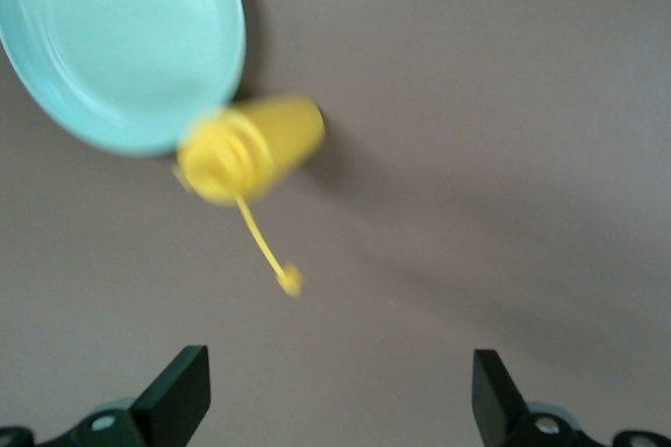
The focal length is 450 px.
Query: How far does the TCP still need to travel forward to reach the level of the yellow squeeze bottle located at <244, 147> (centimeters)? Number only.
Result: 6.8
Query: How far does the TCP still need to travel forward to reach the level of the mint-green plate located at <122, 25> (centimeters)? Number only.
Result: 21.1
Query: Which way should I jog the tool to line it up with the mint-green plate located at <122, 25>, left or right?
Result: left
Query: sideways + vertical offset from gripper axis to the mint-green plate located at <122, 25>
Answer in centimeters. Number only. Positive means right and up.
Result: [-18.6, 17.1]
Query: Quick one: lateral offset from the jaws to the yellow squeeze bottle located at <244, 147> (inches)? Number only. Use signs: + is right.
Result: -2.1
